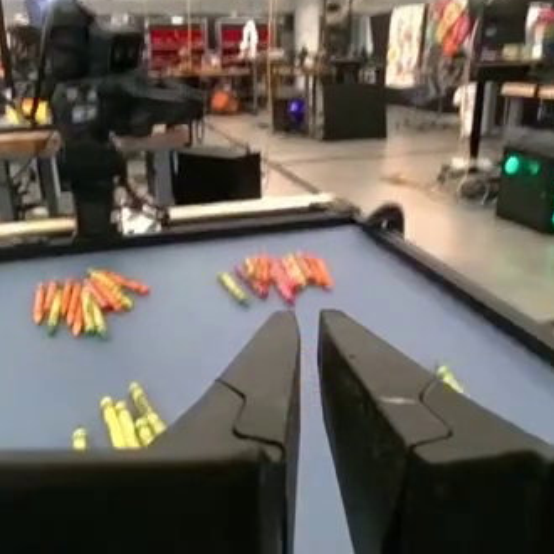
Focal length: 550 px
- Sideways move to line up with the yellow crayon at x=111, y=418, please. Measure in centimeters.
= 10.9 left
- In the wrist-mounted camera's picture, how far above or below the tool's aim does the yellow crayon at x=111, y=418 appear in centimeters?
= 18.7 down
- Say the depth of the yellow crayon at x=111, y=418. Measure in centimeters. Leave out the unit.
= 38.1
